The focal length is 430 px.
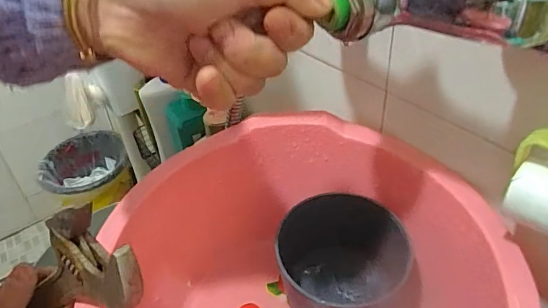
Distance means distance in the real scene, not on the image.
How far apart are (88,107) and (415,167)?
587mm

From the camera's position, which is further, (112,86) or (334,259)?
(112,86)

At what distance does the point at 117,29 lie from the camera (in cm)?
18.8

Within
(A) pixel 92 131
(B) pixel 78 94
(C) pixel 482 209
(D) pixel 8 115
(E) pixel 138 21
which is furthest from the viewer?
(A) pixel 92 131

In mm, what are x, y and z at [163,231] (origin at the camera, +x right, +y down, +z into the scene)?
(-98, 67, 381)

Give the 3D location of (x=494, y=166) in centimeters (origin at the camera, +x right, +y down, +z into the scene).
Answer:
(15.8, 0.8, 32.3)

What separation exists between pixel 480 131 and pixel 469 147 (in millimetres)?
17

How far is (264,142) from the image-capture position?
15.75 inches

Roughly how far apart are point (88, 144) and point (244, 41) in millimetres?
1191

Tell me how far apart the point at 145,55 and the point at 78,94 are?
586 mm

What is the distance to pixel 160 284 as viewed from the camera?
379 millimetres

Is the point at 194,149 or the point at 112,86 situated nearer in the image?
the point at 194,149

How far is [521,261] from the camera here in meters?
0.29

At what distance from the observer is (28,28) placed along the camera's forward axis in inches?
7.35

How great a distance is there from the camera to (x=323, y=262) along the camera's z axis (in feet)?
1.38

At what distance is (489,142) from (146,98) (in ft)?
1.44

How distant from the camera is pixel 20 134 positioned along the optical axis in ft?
3.84

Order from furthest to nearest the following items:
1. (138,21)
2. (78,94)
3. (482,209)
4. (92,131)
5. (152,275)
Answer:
(92,131), (78,94), (152,275), (482,209), (138,21)

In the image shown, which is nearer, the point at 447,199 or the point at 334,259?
the point at 447,199

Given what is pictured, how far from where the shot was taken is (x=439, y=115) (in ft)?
1.13

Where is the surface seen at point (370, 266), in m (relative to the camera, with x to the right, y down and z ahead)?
(0.087, 0.102, 0.411)

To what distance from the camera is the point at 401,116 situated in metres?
0.37

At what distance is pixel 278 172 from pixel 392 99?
0.416 ft
